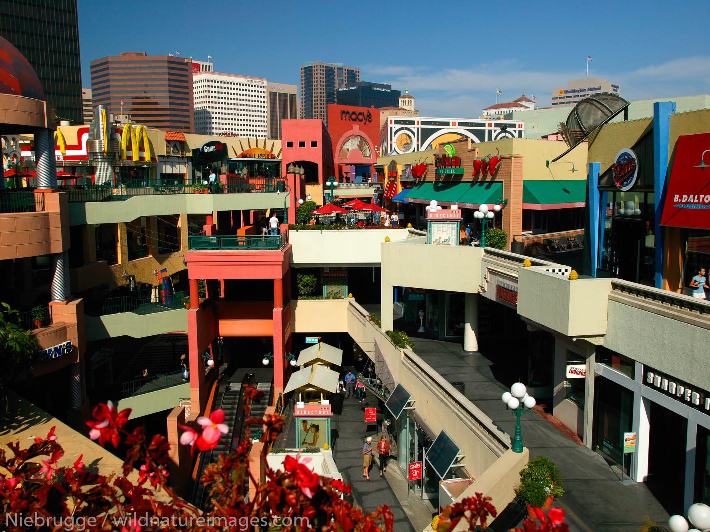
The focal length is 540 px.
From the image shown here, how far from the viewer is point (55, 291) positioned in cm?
2073

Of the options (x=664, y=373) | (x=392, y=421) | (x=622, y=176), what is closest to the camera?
(x=664, y=373)

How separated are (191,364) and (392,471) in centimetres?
1086

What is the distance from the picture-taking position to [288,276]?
3150cm

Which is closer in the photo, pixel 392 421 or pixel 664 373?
pixel 664 373

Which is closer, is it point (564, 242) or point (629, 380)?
point (629, 380)

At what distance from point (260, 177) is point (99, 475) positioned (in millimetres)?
28154

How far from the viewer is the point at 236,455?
640cm

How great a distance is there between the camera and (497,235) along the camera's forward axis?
24.8 m

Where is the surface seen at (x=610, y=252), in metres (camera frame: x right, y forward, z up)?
(9.65, 20.53, 0.52)

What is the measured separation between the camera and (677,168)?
53.0 ft

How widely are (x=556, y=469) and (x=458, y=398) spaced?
3.53 m

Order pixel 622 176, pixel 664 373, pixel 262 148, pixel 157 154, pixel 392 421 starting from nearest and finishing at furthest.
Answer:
pixel 664 373
pixel 622 176
pixel 392 421
pixel 157 154
pixel 262 148

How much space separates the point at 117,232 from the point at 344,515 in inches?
1088

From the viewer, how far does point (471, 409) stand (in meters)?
15.6

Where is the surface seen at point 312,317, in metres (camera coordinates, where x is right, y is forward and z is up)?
(-2.47, 31.03, -2.95)

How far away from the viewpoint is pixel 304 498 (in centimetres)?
627

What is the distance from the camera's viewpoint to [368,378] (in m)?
24.7

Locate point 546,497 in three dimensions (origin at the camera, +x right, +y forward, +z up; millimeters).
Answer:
(4470, 12641, -5395)

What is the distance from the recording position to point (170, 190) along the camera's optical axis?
29161 millimetres

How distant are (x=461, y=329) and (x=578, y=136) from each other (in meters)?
10.9

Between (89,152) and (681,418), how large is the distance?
118 ft

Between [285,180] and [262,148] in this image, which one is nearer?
[285,180]
